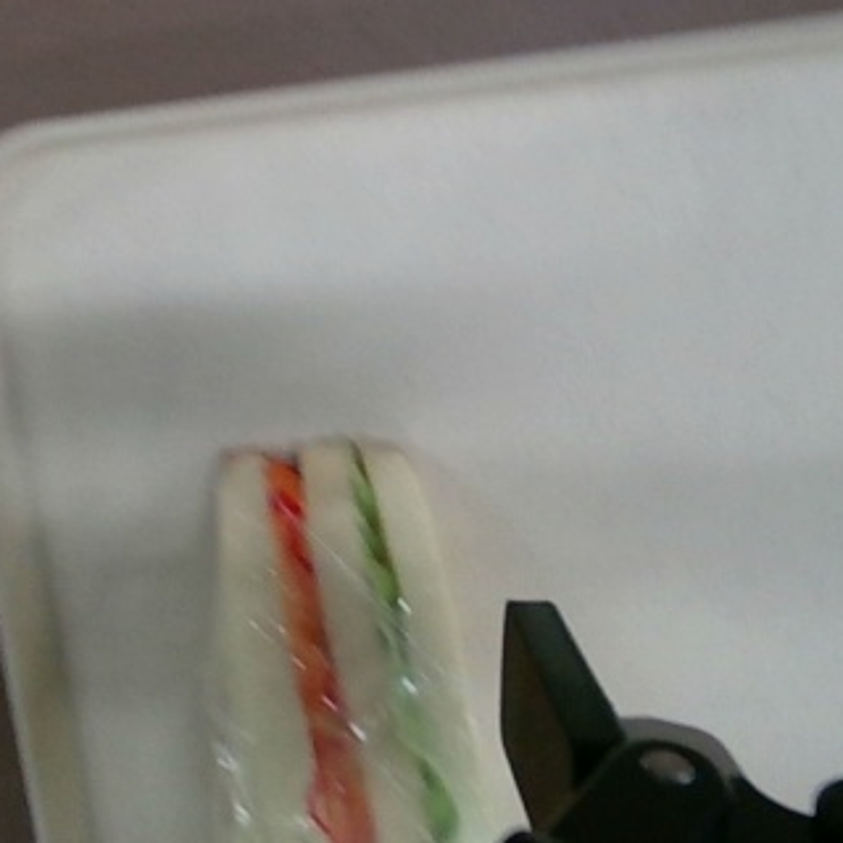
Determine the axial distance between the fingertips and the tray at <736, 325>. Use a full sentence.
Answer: Projected onto the approach axis, the distance from the fingertips to the tray at <736, 325> comes to 4 in.
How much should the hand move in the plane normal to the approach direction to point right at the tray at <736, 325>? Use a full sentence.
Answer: In the gripper's frame, pointing the fingers straight at the tray at <736, 325> calls for a shift of 5 in to the right and 1 in up.
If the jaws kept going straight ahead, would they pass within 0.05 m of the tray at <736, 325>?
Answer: Nope.
